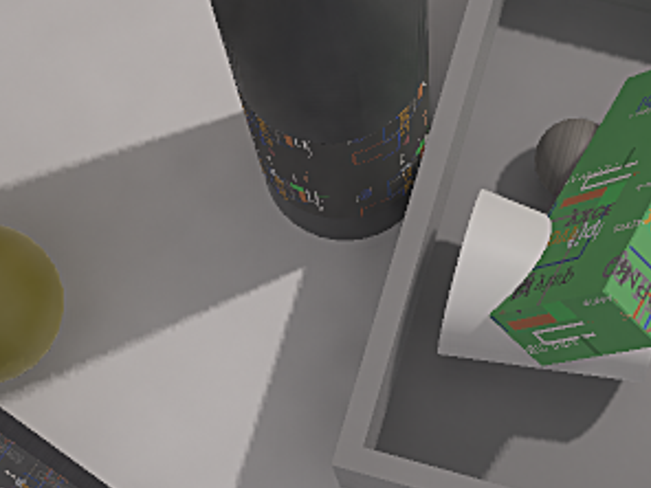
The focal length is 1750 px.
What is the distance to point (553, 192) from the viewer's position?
0.883 meters

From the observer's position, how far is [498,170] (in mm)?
911

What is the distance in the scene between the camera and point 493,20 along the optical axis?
35.38 inches

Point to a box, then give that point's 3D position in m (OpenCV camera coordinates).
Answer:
(643, 205), at (0.142, -0.017, 0.772)

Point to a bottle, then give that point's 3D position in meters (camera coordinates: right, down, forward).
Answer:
[326,45], at (0.000, -0.077, 0.673)

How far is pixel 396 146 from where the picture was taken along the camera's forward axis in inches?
31.32
